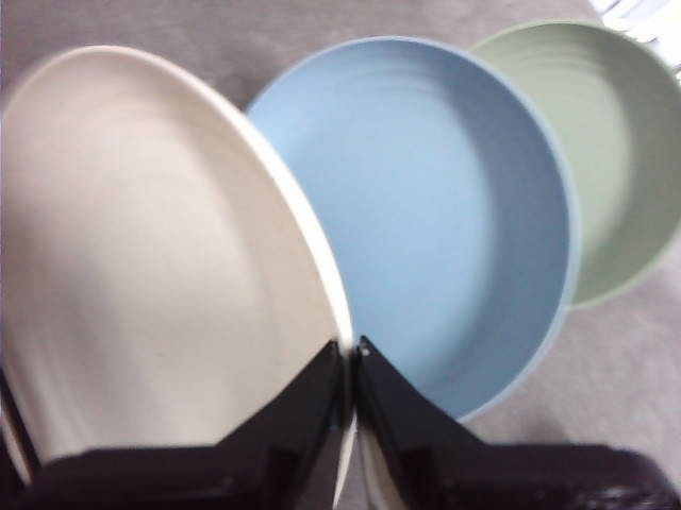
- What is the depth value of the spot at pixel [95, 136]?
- 163 mm
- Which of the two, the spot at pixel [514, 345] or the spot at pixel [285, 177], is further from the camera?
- the spot at pixel [514, 345]
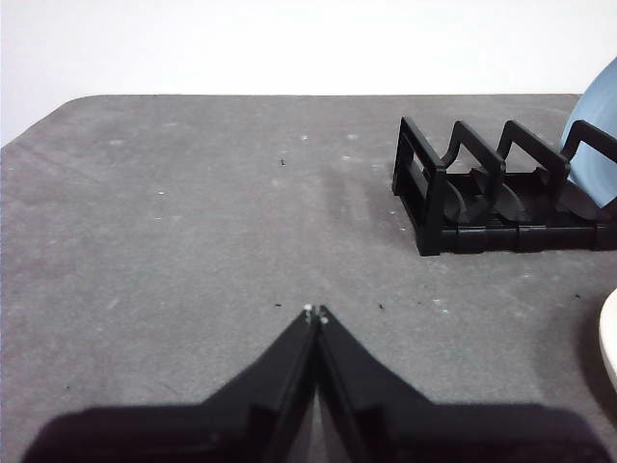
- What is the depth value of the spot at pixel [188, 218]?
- 405 mm
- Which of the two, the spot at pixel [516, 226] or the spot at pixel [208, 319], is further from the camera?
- the spot at pixel [516, 226]
